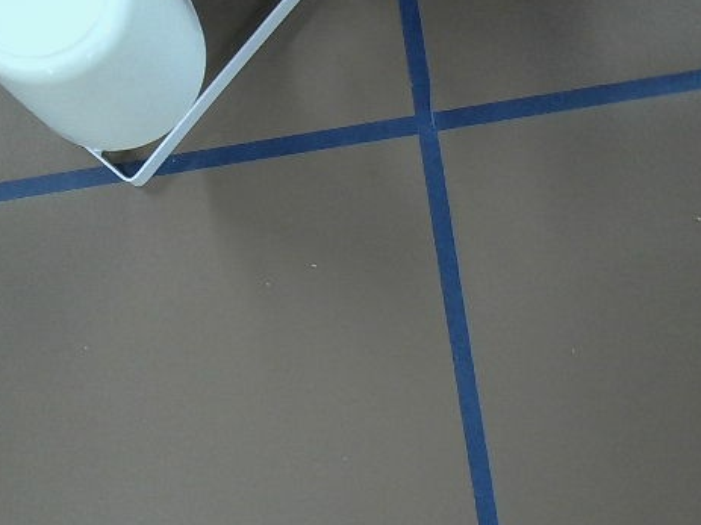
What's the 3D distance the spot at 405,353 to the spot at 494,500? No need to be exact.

Roughly 9 centimeters

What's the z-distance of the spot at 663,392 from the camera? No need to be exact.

Roughly 35 centimeters

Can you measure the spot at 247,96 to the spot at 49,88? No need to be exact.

Roughly 16 centimeters

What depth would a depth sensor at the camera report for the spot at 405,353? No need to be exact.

Roughly 36 centimeters

